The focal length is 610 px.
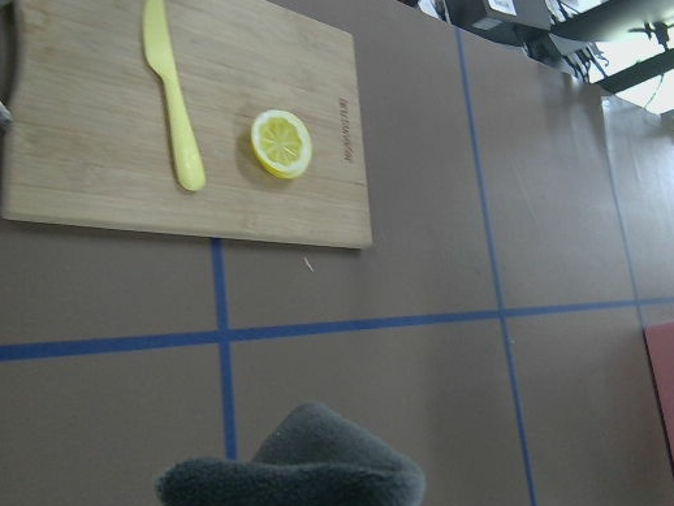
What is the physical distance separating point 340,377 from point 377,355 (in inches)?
2.13

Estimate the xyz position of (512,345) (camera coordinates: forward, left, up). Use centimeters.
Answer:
(74.7, -21.5, -11.3)

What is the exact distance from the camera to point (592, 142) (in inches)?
40.72

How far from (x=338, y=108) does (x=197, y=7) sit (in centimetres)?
16.8

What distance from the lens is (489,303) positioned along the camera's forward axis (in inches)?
29.01

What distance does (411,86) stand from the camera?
725mm

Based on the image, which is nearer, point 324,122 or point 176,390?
point 176,390

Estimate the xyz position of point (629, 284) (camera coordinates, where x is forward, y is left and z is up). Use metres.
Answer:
(1.005, -0.485, -0.052)

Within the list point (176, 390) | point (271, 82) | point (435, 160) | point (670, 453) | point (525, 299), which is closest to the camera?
point (176, 390)

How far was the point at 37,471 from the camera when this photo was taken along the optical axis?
15.09 inches

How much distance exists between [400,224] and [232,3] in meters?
0.280

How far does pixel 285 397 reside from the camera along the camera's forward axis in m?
0.516

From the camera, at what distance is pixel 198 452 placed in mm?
457

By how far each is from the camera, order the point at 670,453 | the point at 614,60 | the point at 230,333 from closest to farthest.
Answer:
the point at 230,333
the point at 670,453
the point at 614,60

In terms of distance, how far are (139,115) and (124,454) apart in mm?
248

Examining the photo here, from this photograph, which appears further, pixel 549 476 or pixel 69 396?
pixel 549 476

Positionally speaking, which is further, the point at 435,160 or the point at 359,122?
the point at 435,160

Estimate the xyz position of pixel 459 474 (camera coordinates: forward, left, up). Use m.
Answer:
(0.637, -0.128, -0.230)

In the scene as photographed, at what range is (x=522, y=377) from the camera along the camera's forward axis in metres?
0.746

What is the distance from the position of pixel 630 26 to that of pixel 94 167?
92.5 centimetres

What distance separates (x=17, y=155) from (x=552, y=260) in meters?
0.692

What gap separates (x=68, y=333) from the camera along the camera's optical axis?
1.352ft

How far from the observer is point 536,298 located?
2.649 ft
